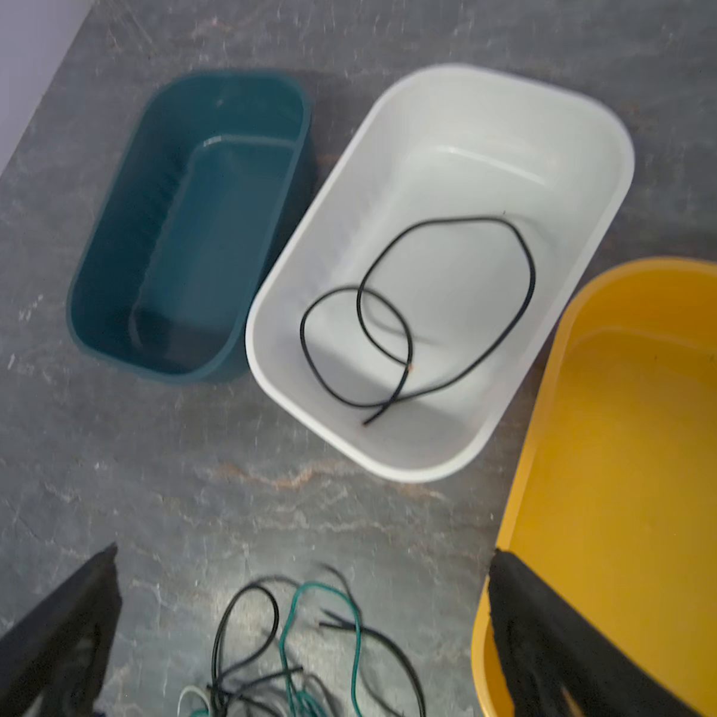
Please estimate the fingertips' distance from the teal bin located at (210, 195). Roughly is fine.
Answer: I estimate 0.36 m.
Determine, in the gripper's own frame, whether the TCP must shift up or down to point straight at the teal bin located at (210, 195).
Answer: Shift up.
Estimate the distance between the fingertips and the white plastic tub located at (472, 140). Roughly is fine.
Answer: approx 0.31 m
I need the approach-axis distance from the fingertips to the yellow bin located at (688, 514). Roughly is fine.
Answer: Still 0.10 m.
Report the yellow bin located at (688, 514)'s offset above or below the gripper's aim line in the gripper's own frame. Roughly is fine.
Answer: You'd move 0.10 m down.
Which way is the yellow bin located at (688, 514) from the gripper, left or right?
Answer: Right, I think.
